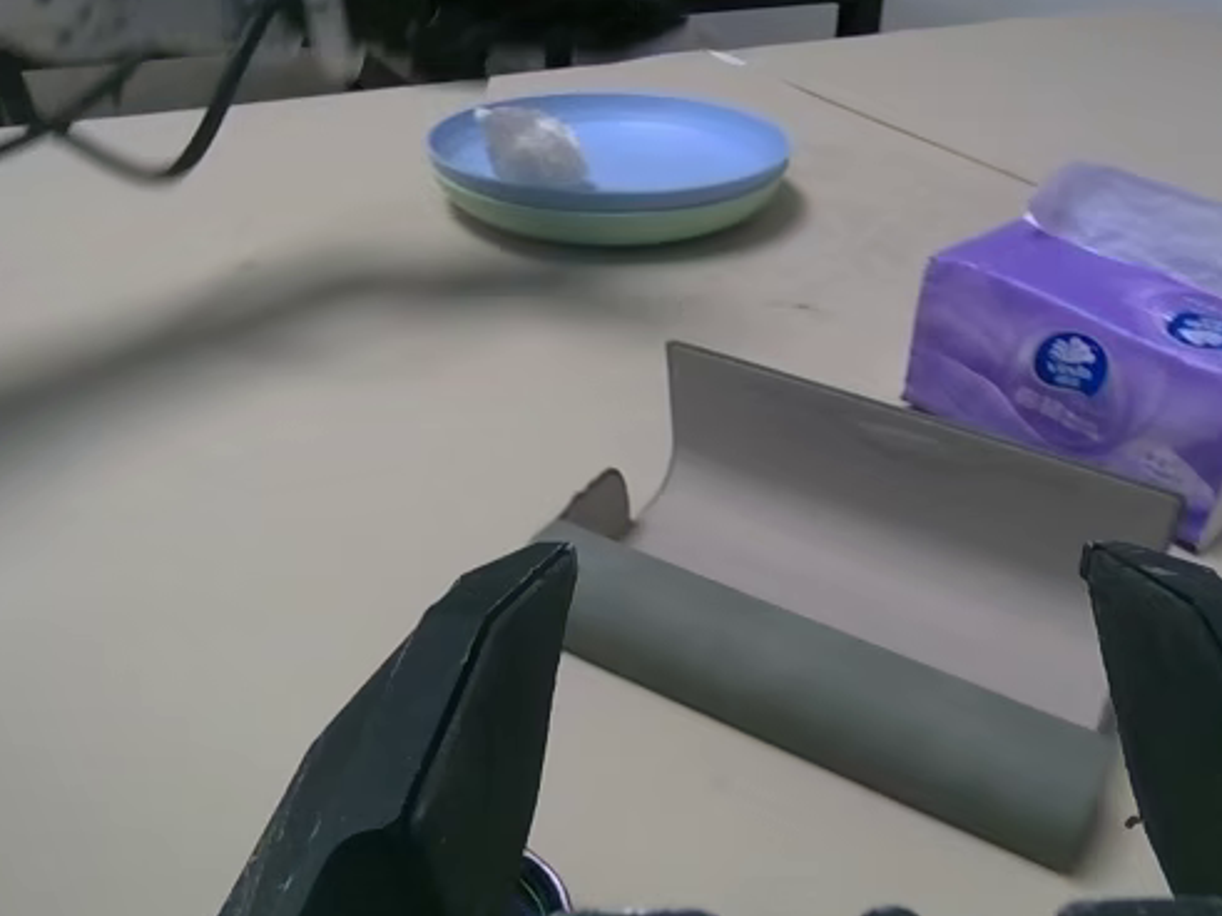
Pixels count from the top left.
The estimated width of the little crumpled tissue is 4 cm.
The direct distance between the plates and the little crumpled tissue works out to 10 cm.
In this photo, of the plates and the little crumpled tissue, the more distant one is the plates.
